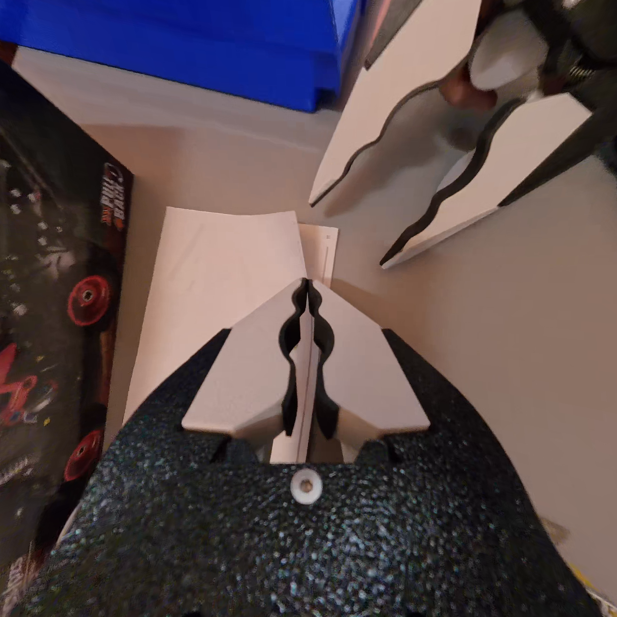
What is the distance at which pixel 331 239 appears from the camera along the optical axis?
0.187 meters

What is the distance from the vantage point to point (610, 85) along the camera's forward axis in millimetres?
95

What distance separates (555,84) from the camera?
0.104 metres

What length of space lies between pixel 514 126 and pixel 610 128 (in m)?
0.033

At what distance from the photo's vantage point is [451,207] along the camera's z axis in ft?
0.427

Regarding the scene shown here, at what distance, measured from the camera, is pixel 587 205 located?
0.187 metres

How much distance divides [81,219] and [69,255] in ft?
0.079

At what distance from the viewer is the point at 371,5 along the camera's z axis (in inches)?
8.09

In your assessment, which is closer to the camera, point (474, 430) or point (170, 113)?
point (474, 430)

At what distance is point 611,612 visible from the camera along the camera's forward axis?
0.161 metres

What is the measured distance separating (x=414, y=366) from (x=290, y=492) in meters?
0.052

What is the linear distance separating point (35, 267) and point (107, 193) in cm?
7.0

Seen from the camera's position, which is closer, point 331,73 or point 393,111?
point 393,111

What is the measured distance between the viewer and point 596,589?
16.3 centimetres

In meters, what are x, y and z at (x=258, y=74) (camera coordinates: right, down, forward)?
(-0.034, -0.158, 0.174)

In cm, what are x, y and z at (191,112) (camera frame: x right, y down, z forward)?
(-9.1, -15.1, 20.0)

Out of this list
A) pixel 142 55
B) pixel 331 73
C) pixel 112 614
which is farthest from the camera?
pixel 142 55
